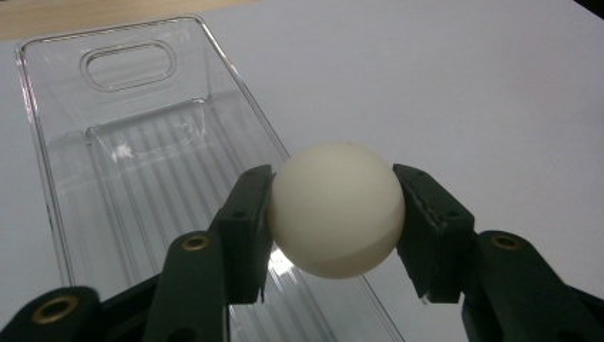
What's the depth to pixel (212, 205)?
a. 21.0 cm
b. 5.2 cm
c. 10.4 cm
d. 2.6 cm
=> a.
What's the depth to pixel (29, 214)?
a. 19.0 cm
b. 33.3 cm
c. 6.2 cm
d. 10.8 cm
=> a.
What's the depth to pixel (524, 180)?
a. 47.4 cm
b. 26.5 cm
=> b.
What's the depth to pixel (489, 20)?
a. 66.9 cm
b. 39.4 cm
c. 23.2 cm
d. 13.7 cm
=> b.
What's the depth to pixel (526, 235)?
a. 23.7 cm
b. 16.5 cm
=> a.
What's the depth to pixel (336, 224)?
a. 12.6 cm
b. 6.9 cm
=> b.
